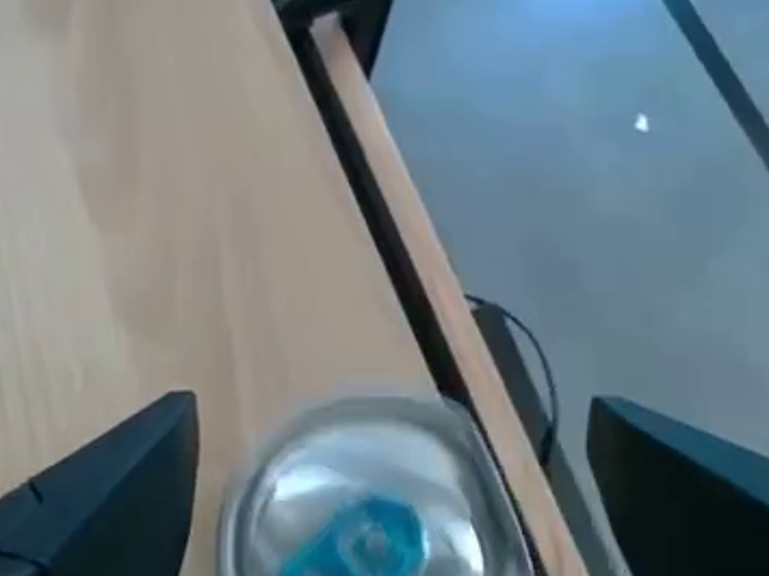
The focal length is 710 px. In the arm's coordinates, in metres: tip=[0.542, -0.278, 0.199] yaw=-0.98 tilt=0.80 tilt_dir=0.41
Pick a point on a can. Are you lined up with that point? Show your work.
Can: pixel (371, 564)
Spot straight below the gripper: (299, 528)
Error right in the image ≈ 0.022 m
Error up in the image ≈ -0.011 m
Image right, in the arm's axes = (cos(yaw), sin(yaw)) = (cos(-0.98), sin(-0.98)) = (0.557, -0.830)
Image up, in the arm's axes = (-sin(yaw), cos(yaw)) = (0.830, 0.557)
Move = error right × image right + error up × image up = 0.022 × (0.557, -0.830) + (-0.011) × (0.830, 0.557) = (0.003, -0.024) m
Target = tip + move = (0.542, -0.278) + (0.003, -0.024) = (0.545, -0.302) m
Length of the move = √(0.003² + (-0.024)²) = 0.024 m
Lined up (within 0.02 m)? 0.024 ≥ 0.02, so no
